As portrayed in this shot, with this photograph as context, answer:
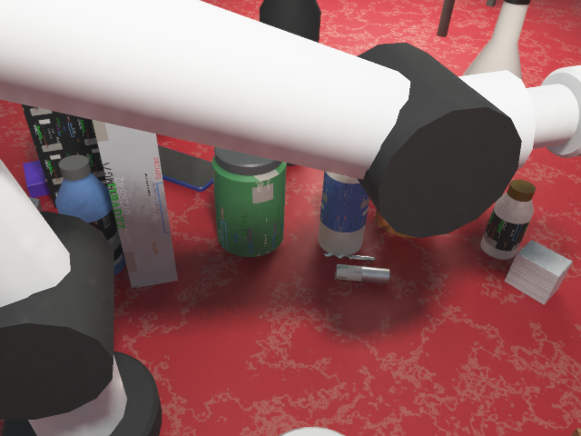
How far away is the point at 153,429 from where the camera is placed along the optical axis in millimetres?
435

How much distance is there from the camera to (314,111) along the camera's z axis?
27.8 cm

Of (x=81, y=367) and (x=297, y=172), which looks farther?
(x=297, y=172)

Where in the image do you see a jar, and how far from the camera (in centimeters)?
[249, 202], 58.1 centimeters

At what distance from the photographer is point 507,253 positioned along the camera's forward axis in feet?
2.143

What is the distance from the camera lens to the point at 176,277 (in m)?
0.603

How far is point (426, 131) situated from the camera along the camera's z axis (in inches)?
11.34

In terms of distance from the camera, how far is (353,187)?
58.4 cm

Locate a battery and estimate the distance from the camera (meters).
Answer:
(362, 273), 0.606 meters

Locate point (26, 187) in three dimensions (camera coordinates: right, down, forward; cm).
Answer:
(-39.4, -4.5, 74.3)

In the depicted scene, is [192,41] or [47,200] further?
[47,200]

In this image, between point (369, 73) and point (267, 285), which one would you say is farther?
point (267, 285)

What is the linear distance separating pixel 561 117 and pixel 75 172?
1.478 feet

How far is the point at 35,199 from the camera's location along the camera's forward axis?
0.694 meters

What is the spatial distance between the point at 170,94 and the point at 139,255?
0.355 m

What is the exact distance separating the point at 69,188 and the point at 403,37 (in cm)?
105.3

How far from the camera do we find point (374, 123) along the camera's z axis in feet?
0.972

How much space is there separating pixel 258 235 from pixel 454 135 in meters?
0.355

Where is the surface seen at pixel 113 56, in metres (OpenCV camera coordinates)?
(-0.081, -0.074, 0.229)
